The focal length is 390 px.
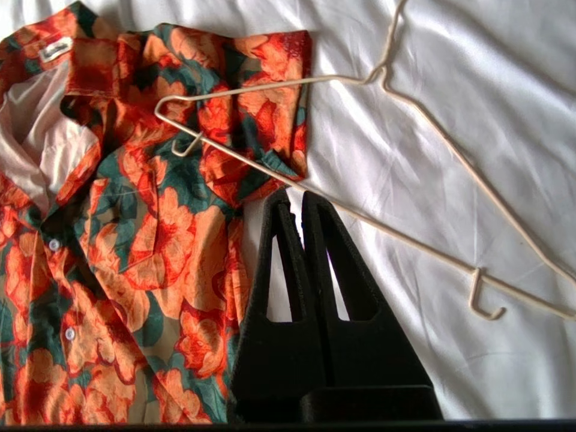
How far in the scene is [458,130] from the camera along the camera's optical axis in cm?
31.0

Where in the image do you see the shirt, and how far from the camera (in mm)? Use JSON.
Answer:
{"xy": [125, 240], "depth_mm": 403}

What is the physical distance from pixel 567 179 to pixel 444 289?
0.116 metres

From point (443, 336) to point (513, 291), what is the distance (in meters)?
0.059

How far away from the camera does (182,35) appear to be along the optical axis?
1.209 feet

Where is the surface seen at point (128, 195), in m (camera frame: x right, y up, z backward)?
(-0.174, 0.022, -0.414)

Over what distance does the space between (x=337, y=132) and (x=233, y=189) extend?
108 millimetres

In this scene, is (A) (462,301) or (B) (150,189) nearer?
(A) (462,301)

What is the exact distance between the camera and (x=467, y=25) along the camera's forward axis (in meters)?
0.318

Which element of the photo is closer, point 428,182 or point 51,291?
point 428,182

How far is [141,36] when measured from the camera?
1.394 feet

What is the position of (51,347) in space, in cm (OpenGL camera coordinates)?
(-26.6, -14.8, -41.9)

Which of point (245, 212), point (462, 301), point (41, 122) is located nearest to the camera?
point (462, 301)

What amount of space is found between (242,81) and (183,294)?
0.709 ft

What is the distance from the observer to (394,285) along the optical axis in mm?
312

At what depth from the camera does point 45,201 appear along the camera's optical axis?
447mm

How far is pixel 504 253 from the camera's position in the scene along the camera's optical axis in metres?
0.289

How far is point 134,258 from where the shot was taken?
0.392m
